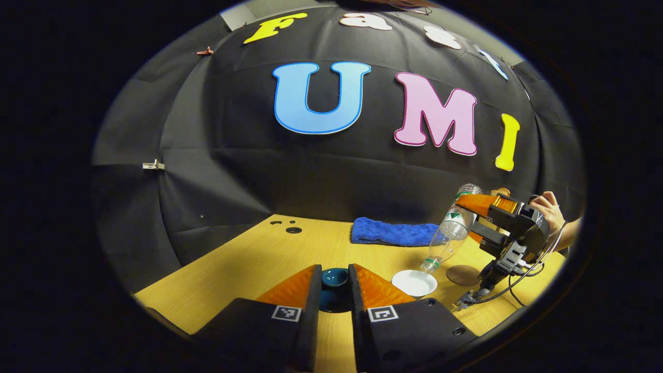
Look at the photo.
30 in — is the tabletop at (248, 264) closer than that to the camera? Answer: yes
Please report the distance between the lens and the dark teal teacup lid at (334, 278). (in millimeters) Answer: ~123 mm
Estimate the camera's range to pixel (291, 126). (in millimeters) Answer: ~478 mm
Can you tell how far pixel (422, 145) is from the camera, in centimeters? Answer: ~49.5 cm
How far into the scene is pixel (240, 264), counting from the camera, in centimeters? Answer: ~29.7 cm
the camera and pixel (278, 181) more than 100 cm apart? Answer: no
